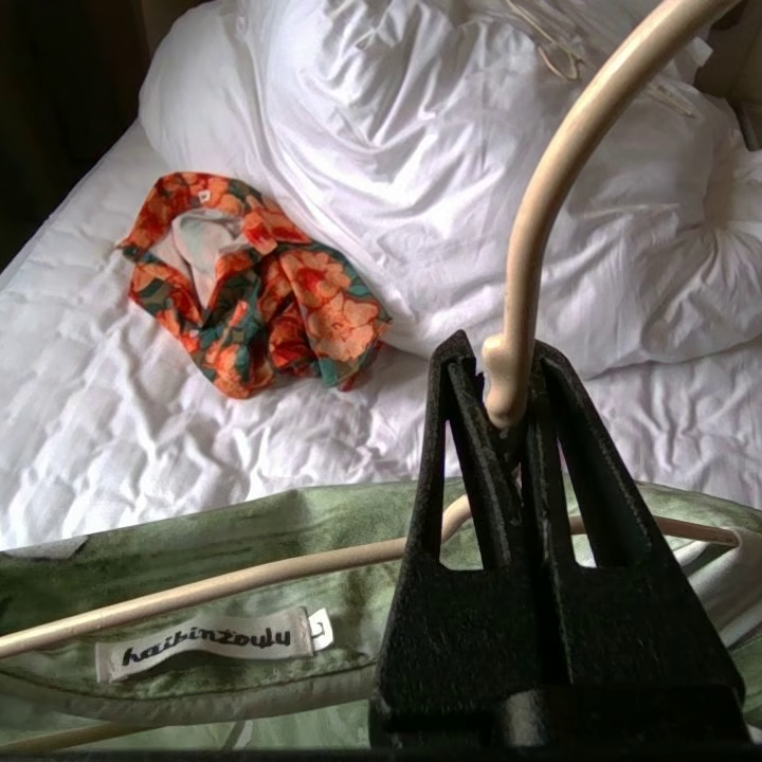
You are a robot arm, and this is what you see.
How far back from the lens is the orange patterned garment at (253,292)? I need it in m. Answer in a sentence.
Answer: From where the picture was taken, the orange patterned garment at (253,292) is about 0.869 m away.
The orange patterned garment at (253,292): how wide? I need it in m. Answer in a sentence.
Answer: From the image, the width of the orange patterned garment at (253,292) is estimated at 0.229 m.
